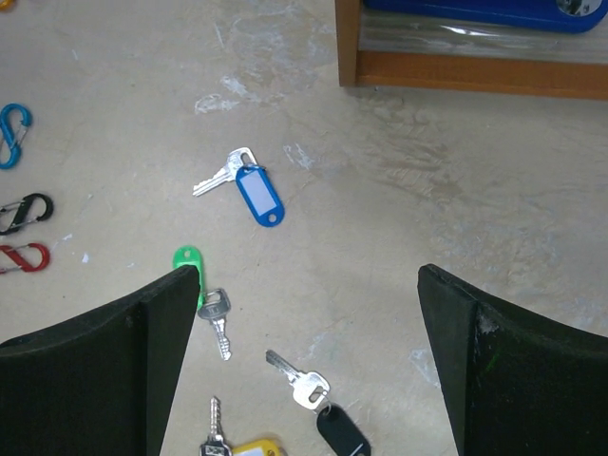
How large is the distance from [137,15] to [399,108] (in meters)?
0.209

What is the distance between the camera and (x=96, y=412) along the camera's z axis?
0.079 metres

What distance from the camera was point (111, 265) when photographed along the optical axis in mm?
283

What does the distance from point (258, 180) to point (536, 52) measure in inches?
8.17

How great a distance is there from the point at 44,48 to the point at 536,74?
0.355 m

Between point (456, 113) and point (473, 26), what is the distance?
5.9cm

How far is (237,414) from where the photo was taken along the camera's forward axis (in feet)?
0.903

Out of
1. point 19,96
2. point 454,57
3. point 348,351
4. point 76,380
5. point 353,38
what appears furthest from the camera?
point 19,96

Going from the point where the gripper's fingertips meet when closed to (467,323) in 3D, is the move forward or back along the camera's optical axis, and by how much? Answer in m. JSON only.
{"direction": "back", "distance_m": 0.046}

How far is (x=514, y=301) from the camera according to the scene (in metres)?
0.256

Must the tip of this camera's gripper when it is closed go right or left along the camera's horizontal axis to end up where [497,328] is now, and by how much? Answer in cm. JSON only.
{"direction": "right", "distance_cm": 4.5}

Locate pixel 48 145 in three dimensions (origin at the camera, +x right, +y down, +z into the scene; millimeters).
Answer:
(-203, -68, 287)

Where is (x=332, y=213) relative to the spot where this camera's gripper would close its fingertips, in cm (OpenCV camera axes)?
(1.7, -3.0, 11.7)

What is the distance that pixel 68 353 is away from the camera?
70mm

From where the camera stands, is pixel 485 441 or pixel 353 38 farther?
pixel 353 38

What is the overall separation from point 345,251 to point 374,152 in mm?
73

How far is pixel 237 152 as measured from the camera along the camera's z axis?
10.73 inches

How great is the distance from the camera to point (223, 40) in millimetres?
273

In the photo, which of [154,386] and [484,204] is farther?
[484,204]

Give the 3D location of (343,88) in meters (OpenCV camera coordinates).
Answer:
(0.024, -0.103, 0.265)

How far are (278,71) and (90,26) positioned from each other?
5.98 inches

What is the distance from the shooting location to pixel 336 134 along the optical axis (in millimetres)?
266

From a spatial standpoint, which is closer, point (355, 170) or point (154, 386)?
point (154, 386)

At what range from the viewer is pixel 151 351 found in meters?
0.106

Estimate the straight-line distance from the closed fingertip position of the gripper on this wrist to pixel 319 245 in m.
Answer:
0.119

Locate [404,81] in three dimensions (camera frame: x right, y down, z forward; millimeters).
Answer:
(61, -98, 239)

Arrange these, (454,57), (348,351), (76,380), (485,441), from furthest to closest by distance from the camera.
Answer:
1. (348,351)
2. (454,57)
3. (485,441)
4. (76,380)
